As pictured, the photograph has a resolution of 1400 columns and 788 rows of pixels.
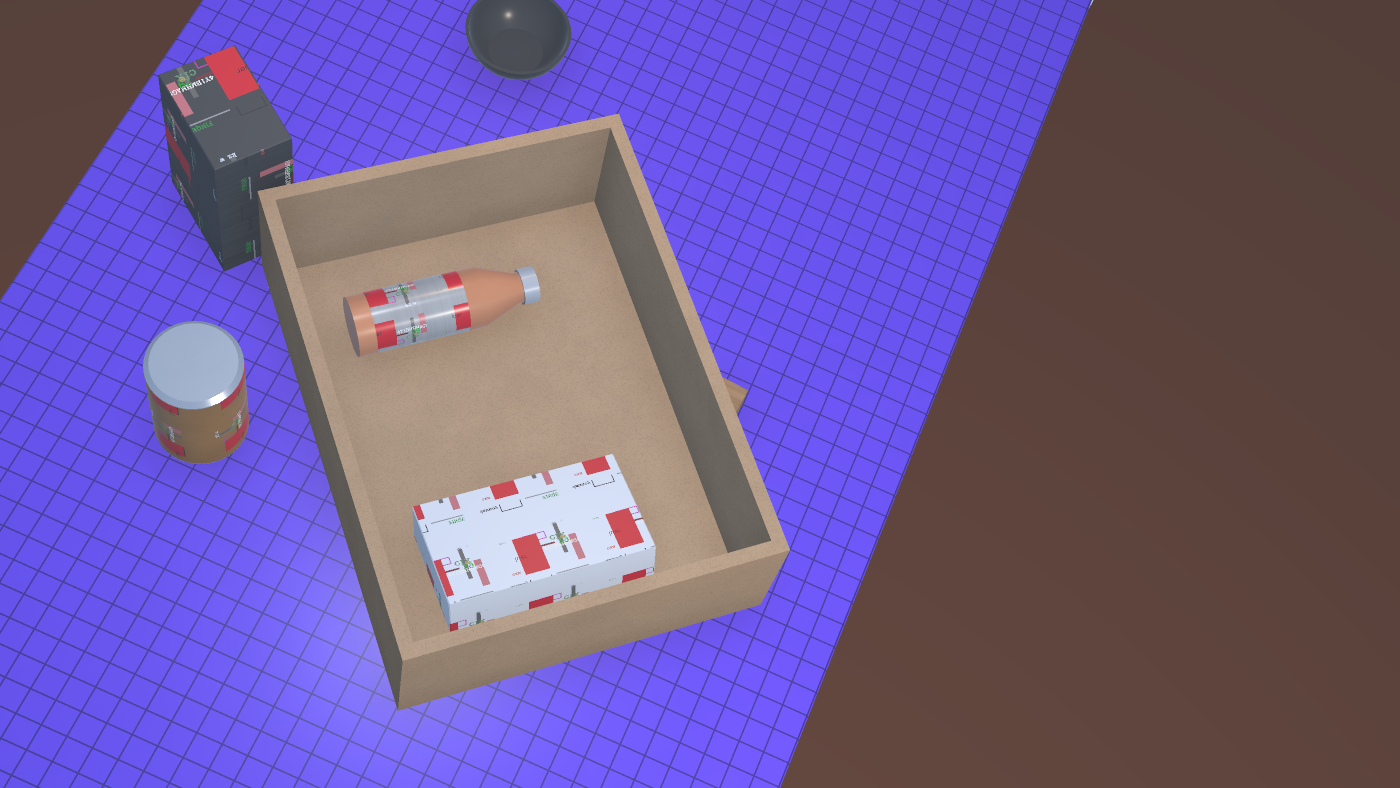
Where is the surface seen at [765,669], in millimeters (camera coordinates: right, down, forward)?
(52, 218, 1617)

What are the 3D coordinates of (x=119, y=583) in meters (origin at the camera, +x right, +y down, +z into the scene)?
(-0.444, 0.145, 1.564)

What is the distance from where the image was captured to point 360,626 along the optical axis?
1.580 metres

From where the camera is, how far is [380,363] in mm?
1676

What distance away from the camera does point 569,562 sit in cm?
156.1

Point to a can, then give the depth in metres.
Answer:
[197, 391], 1.524 metres

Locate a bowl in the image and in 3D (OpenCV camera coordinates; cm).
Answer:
(518, 36), at (-16.3, -32.1, 183.7)

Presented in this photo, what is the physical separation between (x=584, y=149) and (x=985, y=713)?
1216mm

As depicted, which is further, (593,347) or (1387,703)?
(1387,703)

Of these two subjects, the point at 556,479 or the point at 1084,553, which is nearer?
the point at 556,479

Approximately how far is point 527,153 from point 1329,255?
68.58 inches

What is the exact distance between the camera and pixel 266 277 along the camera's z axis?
66.59 inches

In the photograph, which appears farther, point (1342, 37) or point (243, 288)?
point (1342, 37)

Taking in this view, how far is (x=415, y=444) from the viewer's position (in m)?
1.650

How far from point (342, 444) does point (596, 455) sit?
0.787 feet

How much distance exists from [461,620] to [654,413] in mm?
257

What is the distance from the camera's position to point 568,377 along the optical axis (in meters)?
1.698

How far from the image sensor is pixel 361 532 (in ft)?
4.905

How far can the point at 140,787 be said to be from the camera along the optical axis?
4.921 feet
